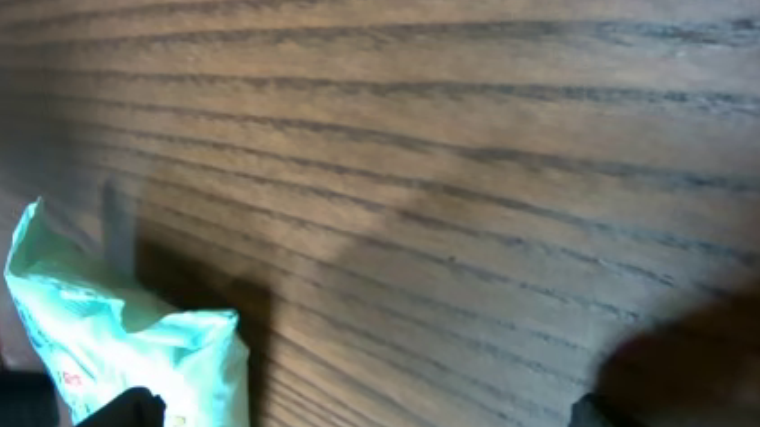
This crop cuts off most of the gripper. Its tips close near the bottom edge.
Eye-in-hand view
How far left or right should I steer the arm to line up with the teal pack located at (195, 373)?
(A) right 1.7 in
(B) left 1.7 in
(B)

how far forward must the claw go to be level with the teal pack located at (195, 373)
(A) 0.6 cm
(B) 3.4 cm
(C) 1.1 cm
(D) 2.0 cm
(B)

